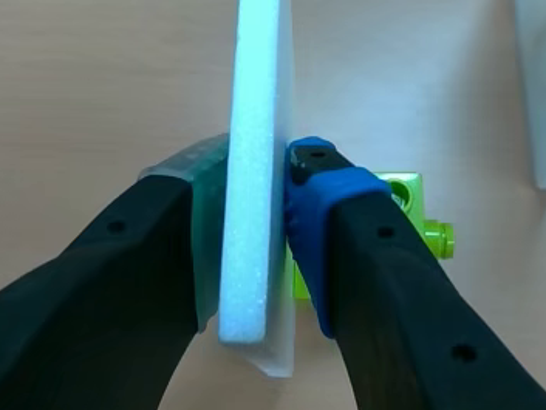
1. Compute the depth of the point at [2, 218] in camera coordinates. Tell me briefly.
Somewhere near 19.1 cm.
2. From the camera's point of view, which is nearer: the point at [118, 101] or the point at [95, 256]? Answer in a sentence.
The point at [95, 256] is the nearer one.
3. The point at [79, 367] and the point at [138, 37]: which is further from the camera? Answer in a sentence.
I think the point at [138, 37].
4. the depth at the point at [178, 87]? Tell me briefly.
20.3 cm or so.
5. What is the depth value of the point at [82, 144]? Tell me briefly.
19.8 cm from the camera.
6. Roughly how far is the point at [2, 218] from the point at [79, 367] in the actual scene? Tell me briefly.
Roughly 13.1 cm in a straight line.
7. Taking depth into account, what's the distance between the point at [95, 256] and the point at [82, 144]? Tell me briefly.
approx 12.5 cm
